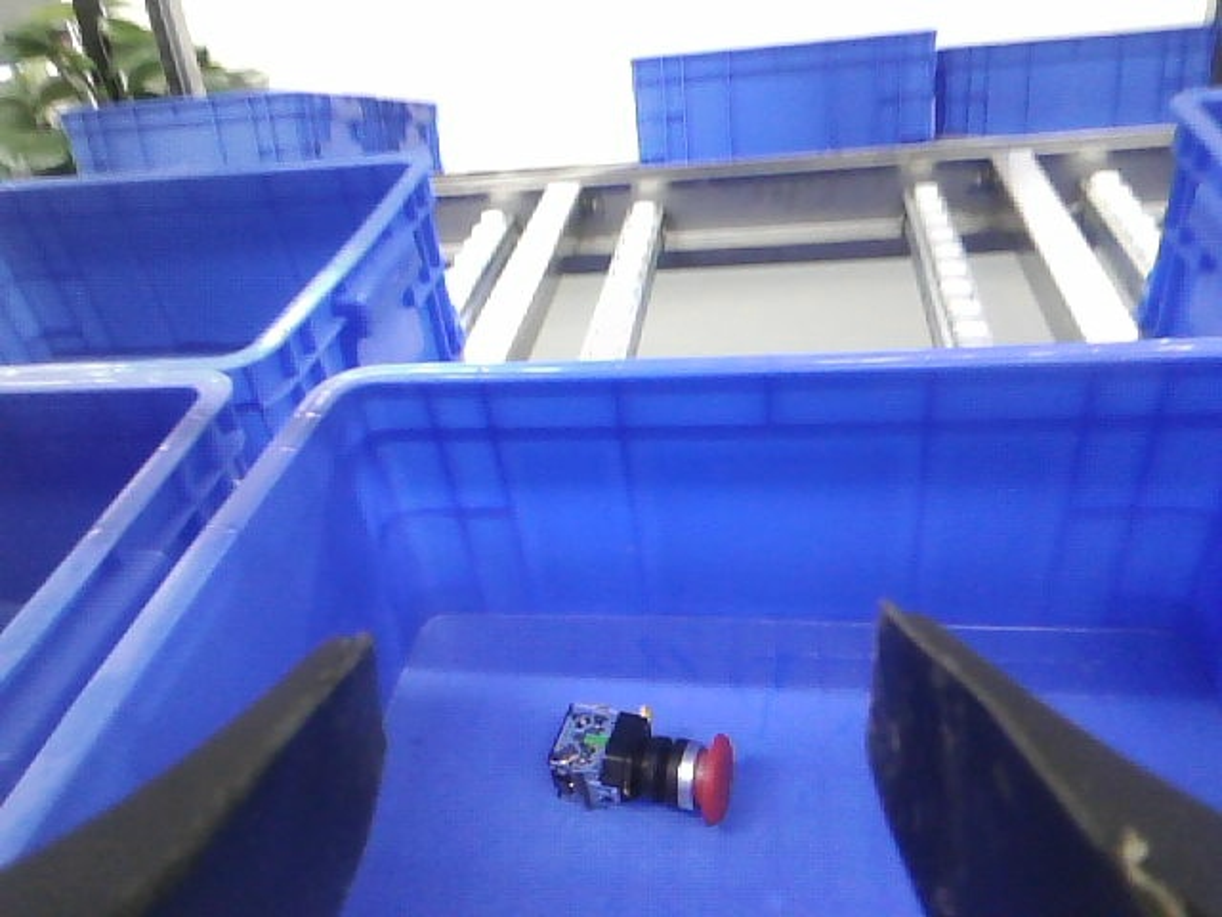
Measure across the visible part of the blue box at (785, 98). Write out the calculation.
True size ≈ 42.0 cm
Edge pixels: (638, 113), (932, 85)
Apparent size = sqrt((932 - 638)^2 + (113 - 85)^2) = 295 px
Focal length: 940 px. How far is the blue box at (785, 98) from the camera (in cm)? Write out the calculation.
Distance from the camera = focal length * true size / apparent size = 940 * 42.0 / 295 = 133.8 cm
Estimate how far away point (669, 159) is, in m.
1.440
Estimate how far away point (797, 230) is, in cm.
107.3
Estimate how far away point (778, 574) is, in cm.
48.5
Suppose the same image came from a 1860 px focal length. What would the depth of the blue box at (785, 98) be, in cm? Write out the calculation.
Distance from the camera = focal length * true size / apparent size = 1860 * 42.0 / 295 = 264.8 cm
